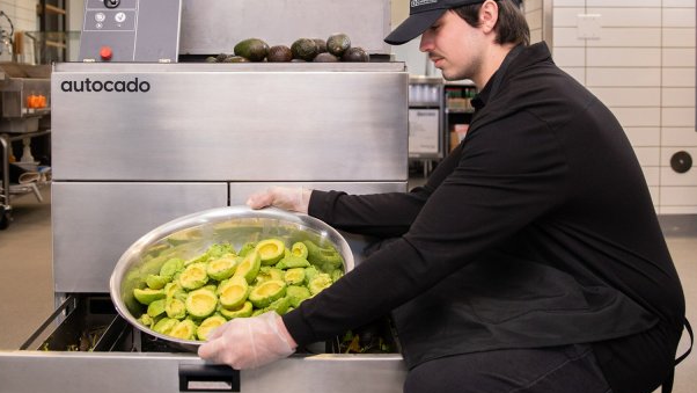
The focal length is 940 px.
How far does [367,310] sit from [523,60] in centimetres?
54

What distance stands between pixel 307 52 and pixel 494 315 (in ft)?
3.36

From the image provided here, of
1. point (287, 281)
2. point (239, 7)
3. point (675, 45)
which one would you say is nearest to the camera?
point (287, 281)

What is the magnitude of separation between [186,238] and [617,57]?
167 inches

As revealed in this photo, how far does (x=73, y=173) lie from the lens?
220 cm

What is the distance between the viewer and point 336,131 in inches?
86.7

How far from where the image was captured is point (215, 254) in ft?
6.68

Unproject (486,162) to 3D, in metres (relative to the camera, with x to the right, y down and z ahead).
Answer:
(0.23, -0.06, 1.59)

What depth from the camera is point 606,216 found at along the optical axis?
1.65 metres

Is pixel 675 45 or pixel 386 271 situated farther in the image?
pixel 675 45

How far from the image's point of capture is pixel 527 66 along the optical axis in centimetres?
171

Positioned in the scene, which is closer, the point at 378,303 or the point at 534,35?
the point at 378,303

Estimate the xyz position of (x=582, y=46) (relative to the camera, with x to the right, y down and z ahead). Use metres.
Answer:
(1.40, -0.89, 5.69)

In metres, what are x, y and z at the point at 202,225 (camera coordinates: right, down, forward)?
(-0.33, 0.07, 2.11)

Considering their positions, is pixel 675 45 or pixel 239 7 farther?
pixel 675 45

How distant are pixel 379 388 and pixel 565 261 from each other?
41 cm

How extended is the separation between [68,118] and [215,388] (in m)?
0.83

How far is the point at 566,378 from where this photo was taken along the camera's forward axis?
162 centimetres

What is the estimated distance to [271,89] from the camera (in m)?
2.19

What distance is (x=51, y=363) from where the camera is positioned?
5.50 feet

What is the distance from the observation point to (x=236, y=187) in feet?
7.26

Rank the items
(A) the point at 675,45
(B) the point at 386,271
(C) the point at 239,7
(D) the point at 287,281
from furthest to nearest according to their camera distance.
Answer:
(A) the point at 675,45
(C) the point at 239,7
(D) the point at 287,281
(B) the point at 386,271

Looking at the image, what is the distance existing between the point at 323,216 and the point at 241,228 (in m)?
0.19
